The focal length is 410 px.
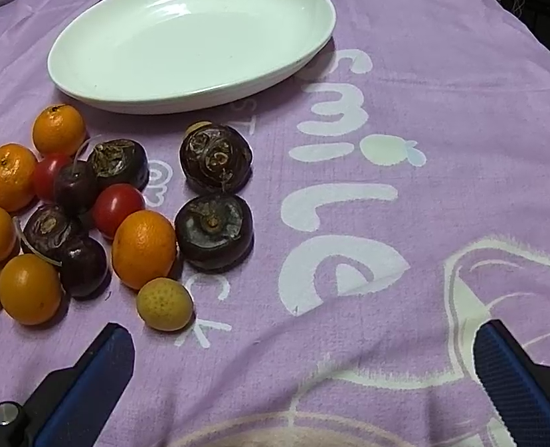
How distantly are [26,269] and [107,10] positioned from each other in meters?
0.312

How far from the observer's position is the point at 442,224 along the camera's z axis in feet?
0.704

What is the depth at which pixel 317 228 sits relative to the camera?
0.221 metres

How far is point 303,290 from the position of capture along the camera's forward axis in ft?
0.651

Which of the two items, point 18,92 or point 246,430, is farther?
point 18,92

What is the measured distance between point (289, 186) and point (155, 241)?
90mm

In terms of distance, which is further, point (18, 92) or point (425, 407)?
point (18, 92)

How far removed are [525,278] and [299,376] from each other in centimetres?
12.8

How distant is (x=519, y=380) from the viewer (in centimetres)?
7.6

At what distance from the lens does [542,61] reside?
31.6 centimetres

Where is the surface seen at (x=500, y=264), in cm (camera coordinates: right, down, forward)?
(11.9, 2.3, 19.2)

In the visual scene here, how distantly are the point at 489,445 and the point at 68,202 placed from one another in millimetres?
241

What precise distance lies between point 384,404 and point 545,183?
0.597 ft

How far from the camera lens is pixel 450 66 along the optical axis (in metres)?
0.311

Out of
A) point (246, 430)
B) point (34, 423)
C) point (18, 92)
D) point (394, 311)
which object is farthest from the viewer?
point (18, 92)

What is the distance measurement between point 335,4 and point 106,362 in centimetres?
41.4

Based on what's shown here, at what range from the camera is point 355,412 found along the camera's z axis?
0.152 meters

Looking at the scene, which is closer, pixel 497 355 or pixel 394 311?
pixel 497 355

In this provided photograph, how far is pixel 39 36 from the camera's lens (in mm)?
397

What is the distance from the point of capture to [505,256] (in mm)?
195

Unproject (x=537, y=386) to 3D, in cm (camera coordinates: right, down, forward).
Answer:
(5.6, 3.6, 7.1)

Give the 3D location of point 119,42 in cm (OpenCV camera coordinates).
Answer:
(-15.6, -17.6, 35.3)

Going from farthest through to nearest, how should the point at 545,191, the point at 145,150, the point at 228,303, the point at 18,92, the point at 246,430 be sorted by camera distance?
the point at 18,92 → the point at 145,150 → the point at 545,191 → the point at 228,303 → the point at 246,430
